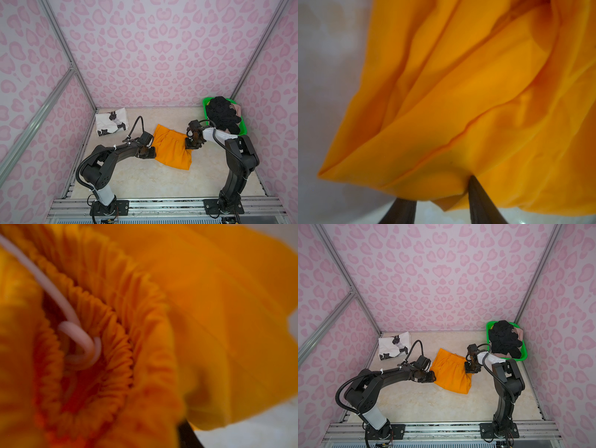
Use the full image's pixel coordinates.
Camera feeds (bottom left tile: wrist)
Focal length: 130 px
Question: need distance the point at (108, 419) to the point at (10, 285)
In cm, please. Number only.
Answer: 7.3

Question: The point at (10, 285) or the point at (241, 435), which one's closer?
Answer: point at (10, 285)

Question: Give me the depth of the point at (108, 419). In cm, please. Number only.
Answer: 6.9

